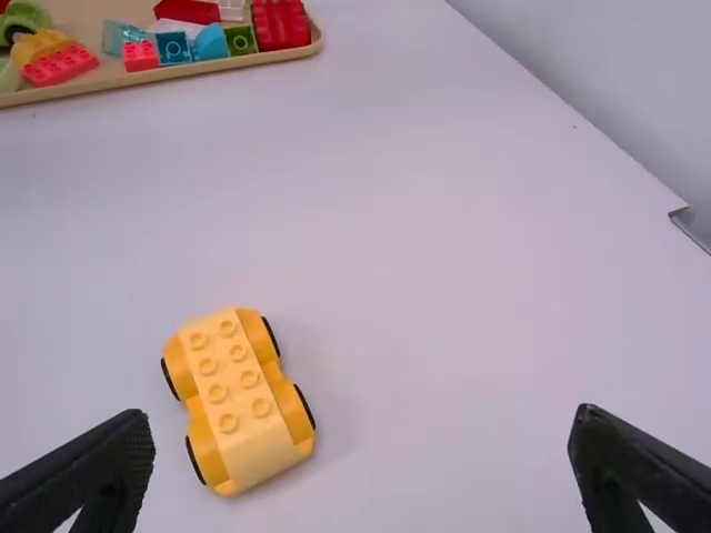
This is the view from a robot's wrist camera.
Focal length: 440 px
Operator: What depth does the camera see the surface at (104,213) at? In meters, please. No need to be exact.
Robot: Roughly 0.33 m.
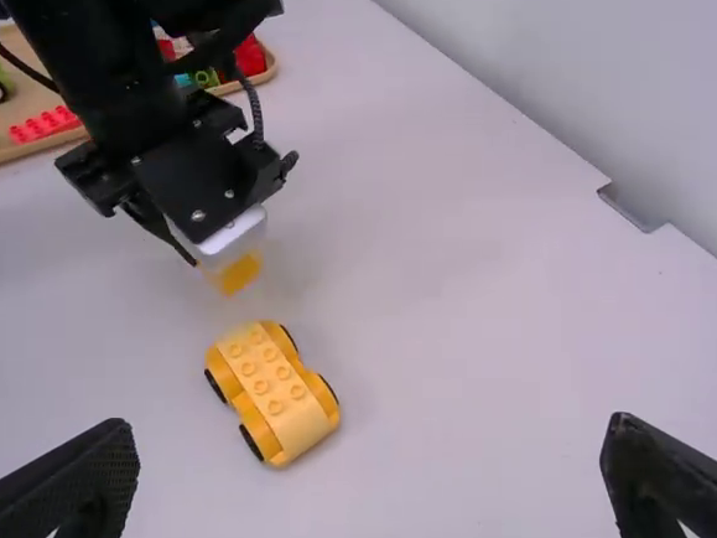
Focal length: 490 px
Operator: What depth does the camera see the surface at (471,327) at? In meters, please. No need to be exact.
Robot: Roughly 0.38 m.
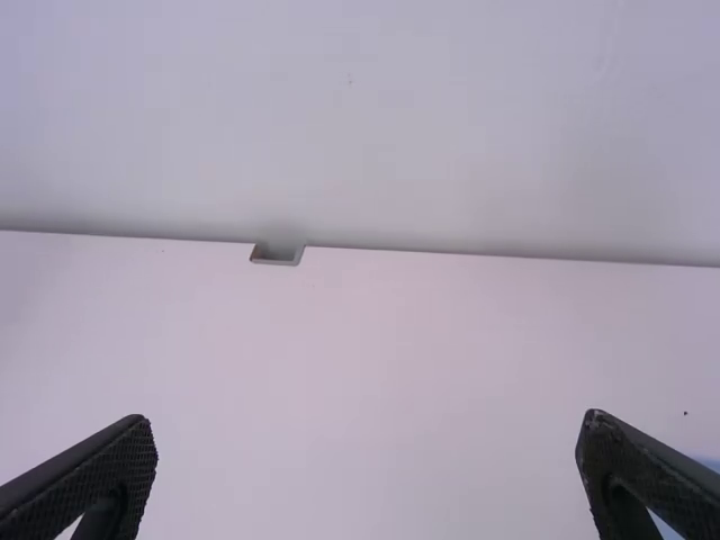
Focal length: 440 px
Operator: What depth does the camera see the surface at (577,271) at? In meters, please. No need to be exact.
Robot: Roughly 0.47 m.
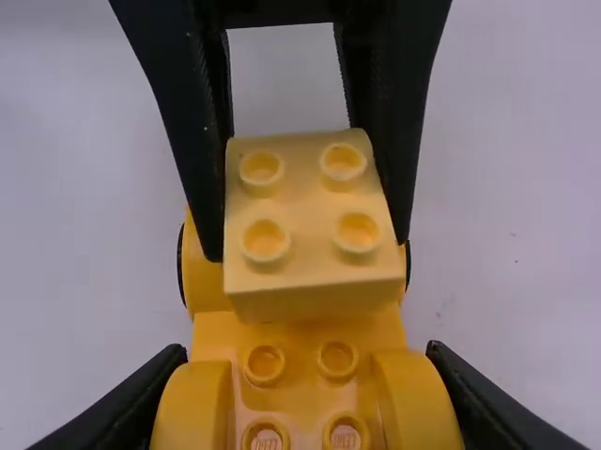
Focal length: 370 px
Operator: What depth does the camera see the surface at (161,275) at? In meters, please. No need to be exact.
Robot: Roughly 0.12 m.
